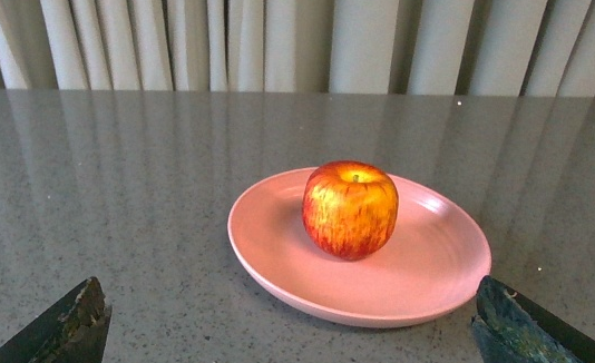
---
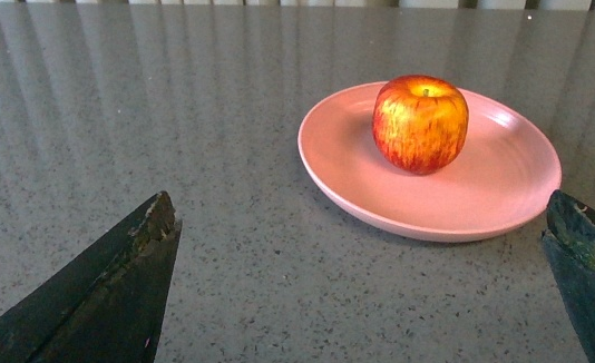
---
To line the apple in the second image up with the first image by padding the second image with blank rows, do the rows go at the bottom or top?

top

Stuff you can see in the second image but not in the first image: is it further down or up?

down

